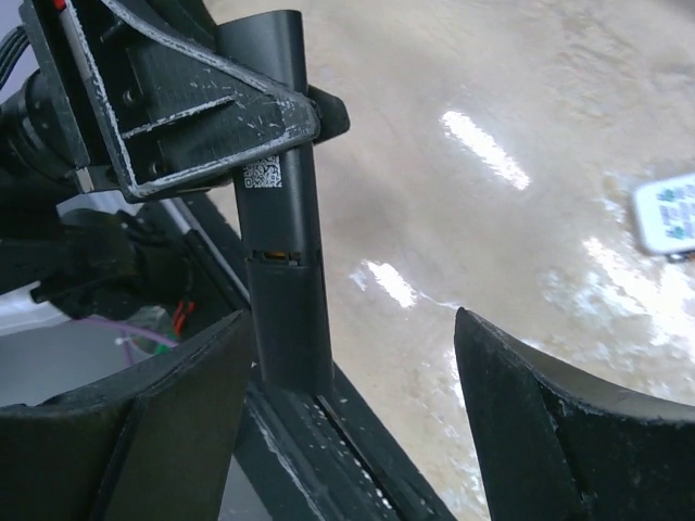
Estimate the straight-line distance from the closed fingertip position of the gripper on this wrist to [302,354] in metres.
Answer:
0.046

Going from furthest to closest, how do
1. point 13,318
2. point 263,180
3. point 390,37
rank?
point 390,37 > point 13,318 > point 263,180

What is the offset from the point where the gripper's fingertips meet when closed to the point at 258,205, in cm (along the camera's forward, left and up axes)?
(2.4, 3.8, 4.3)

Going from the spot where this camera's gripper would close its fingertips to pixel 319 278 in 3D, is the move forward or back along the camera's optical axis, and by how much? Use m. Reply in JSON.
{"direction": "forward", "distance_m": 0.029}

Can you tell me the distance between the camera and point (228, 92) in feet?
0.512

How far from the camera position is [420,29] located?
1.226 feet

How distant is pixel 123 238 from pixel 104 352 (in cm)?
22.4

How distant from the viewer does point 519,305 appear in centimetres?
33.0

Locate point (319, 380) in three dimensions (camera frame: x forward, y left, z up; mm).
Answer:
(189, 16, -50)

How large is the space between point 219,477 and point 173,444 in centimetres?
3.6

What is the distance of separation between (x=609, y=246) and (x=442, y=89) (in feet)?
0.605

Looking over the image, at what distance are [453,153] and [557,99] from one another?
0.087 meters

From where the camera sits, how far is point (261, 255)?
0.591 ft

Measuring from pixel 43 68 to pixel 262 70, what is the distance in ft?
0.292

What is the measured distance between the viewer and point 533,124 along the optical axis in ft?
1.089

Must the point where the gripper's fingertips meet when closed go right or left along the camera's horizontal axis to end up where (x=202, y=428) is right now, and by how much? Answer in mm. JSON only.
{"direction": "left", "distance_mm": 35}

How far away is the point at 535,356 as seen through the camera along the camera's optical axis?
0.099 m

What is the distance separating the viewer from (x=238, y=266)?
1.478 feet

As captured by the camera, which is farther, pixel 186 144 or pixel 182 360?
pixel 186 144

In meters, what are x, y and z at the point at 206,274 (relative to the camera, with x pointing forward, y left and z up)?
(0.452, 0.158, -0.007)

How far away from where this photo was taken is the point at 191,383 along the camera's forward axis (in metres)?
0.093

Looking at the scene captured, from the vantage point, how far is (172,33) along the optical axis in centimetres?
15.7

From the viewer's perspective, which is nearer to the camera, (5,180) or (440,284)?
(5,180)

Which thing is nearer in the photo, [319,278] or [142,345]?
[319,278]

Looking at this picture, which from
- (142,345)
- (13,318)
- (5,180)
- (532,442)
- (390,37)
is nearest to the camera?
(532,442)

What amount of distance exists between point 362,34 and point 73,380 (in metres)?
0.531

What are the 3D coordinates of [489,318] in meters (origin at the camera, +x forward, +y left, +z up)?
(0.339, -0.106, -0.041)
